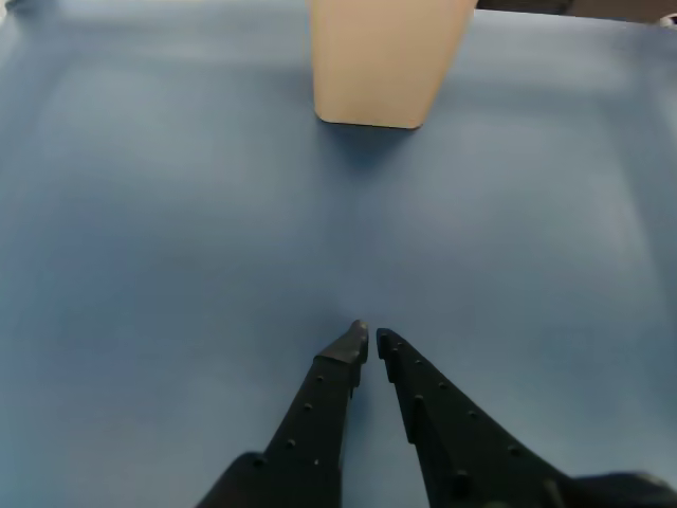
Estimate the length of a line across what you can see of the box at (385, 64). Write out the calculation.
True size ~ 6.4 cm
Edge pixels: (312, 64), (451, 64)
Size in pixels = 451 - 312 = 139 px
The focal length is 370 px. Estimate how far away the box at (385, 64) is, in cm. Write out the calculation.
Depth = focal length * true size / size in pixels = 370 * 6.4 / 139 = 17.0 cm
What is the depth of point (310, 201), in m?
0.19
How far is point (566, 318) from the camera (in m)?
0.17
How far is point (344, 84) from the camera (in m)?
0.18
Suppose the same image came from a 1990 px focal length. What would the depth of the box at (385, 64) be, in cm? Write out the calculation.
Depth = focal length * true size / size in pixels = 1990 * 6.4 / 139 = 91.6 cm
